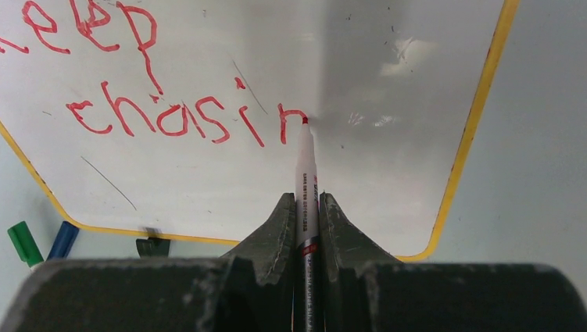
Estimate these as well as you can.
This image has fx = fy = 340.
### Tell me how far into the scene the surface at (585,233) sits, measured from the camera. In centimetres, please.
25.0 centimetres

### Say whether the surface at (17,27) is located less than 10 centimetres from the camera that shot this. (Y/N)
N

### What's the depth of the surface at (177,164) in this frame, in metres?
0.225 metres

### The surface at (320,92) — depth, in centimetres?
17.3 centimetres

